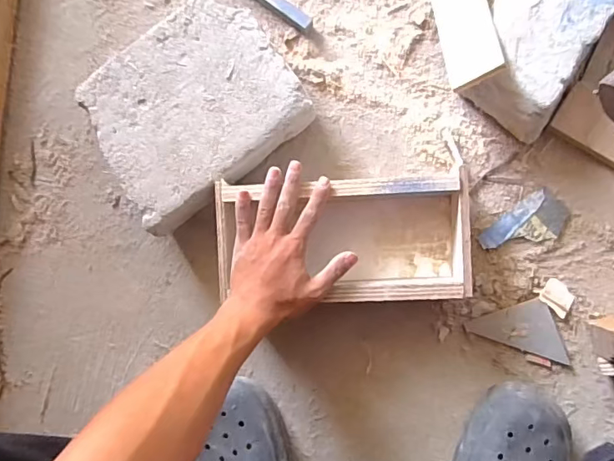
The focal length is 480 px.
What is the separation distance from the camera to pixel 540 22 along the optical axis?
51.6 cm

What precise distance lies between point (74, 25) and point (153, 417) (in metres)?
0.58

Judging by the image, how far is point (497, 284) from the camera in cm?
58.2

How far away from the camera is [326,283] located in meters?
0.52

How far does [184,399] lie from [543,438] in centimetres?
39.4

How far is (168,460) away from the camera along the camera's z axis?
32.2 centimetres

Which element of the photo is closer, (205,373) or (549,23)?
(205,373)

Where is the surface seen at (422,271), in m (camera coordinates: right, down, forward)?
(0.141, 0.049, 0.583)

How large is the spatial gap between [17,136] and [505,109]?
64.8 centimetres

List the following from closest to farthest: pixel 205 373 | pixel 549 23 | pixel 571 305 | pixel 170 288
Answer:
pixel 205 373
pixel 549 23
pixel 571 305
pixel 170 288

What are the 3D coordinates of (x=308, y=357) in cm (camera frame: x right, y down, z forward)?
(0.2, 16.3, 61.6)

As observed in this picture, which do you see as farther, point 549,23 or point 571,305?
point 571,305

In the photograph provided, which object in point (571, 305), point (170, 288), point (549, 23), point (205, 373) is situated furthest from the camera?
point (170, 288)

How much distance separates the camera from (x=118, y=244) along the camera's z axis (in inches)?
25.81

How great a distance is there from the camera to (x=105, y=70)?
0.58m

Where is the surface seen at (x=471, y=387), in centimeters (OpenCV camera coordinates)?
(20.3, 19.3, 58.8)

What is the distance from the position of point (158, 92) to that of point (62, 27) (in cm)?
22.4

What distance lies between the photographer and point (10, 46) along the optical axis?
2.206 feet

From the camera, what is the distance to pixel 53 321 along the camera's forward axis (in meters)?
0.67

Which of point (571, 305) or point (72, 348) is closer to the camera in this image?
point (571, 305)

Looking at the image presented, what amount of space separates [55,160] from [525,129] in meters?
0.61

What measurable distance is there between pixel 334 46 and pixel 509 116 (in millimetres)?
235

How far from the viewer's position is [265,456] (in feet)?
1.81
